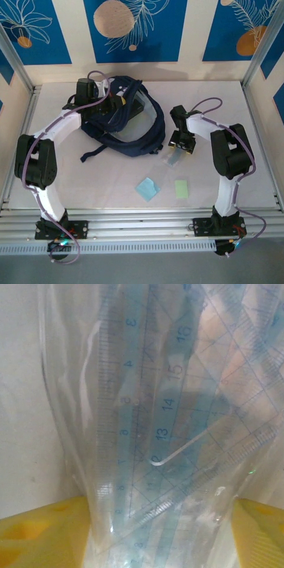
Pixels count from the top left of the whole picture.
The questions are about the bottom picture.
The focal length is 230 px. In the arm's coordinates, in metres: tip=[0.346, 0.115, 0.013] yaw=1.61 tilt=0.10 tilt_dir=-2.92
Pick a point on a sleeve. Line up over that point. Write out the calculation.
Sleeve: pixel (171, 402)
Going straight down, the gripper lands at: (162, 509)
Error right in the image: about 0.003 m
Error up in the image: about 0.045 m
Image right, in the arm's axes = (cos(yaw), sin(yaw)) = (cos(1.61), sin(1.61)) = (-0.039, 0.999)
Image up, in the arm's axes = (-sin(yaw), cos(yaw)) = (-0.999, -0.039)
Move = error right * image right + error up * image up = 0.003 * (-0.039, 0.999) + 0.045 * (-0.999, -0.039) = (-0.045, 0.001) m
New position = tip + move = (0.346, 0.115) + (-0.045, 0.001) = (0.301, 0.116) m
Length of the move = sqrt((-0.045)^2 + 0.001^2) = 0.045 m
Lined up already (within 0.02 m)? 0.045 >= 0.02, so no
